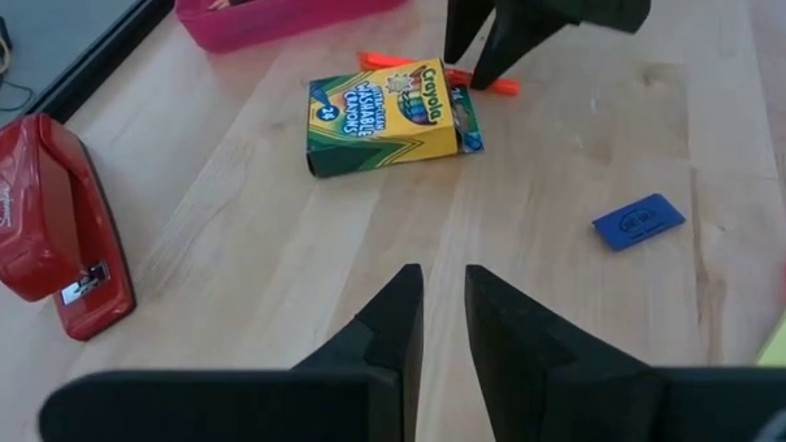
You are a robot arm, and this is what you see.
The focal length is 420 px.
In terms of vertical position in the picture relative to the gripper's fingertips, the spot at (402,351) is further down.
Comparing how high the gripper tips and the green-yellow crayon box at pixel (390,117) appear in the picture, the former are lower.
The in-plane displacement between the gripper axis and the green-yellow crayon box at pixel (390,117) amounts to 2 cm left and 2 cm up.
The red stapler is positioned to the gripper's left.
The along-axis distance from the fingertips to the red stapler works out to 10 cm.
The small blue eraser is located 18 cm from the end effector's fingertips.
